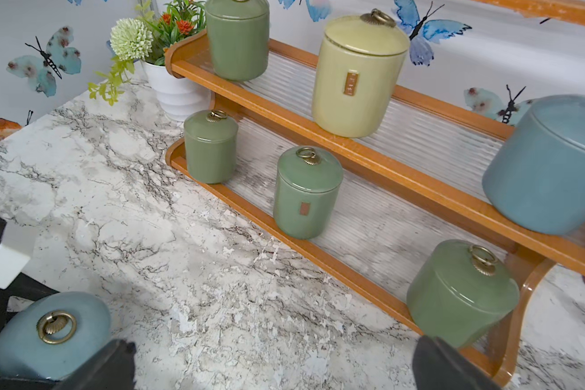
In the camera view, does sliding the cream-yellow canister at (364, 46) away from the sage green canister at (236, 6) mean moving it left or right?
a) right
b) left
a)
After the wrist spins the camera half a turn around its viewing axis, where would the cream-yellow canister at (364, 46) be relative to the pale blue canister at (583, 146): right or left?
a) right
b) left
a)
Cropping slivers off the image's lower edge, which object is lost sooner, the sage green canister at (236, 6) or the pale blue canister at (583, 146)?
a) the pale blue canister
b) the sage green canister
a)
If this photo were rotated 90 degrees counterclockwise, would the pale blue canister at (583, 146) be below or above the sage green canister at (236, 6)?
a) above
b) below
a)
